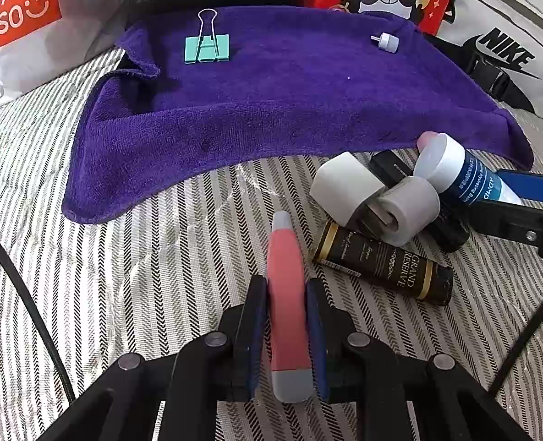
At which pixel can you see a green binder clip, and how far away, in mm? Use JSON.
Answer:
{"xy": [206, 45], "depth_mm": 218}

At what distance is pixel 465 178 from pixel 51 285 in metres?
0.24

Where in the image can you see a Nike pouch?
(513, 47)

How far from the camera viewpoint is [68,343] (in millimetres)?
103

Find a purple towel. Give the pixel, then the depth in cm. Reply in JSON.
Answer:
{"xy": [289, 103], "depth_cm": 14.6}

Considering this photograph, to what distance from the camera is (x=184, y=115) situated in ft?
0.44

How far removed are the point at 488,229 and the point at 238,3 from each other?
32.0cm

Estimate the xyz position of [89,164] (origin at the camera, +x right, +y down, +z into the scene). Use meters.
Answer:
(-0.101, -0.030, 0.129)

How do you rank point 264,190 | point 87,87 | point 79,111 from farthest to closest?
point 87,87 → point 79,111 → point 264,190

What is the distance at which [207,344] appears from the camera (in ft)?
0.25

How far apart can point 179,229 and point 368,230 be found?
0.330 ft

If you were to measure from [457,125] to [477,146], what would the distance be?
0.05 meters

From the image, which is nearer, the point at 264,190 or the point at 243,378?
the point at 243,378

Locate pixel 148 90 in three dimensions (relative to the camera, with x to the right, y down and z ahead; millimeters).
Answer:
(-95, -99, 185)

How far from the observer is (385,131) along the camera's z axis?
16.8 cm

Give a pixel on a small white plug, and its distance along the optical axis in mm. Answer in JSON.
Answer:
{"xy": [386, 42], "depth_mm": 267}

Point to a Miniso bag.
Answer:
(9, 15)

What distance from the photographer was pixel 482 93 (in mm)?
200

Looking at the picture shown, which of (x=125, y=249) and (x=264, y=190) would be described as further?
(x=264, y=190)

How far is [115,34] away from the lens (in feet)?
0.82

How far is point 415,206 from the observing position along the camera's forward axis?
0.13 meters

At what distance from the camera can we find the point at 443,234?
14.2cm
